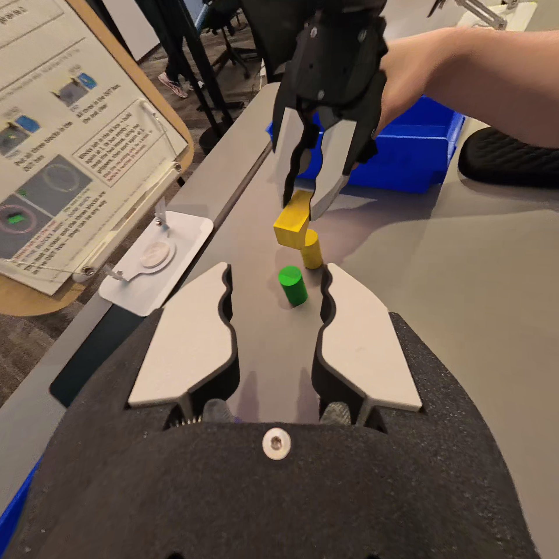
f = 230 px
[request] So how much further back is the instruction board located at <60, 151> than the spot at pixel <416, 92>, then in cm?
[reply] 5.7 centimeters.
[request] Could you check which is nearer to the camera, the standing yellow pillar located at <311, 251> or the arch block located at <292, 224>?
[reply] The arch block.
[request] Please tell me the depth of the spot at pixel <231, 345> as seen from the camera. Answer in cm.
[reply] 7.7 centimeters.
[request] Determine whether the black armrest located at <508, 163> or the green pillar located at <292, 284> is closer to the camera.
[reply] The green pillar.
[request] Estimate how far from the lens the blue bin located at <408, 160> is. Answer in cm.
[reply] 34.4 centimeters.
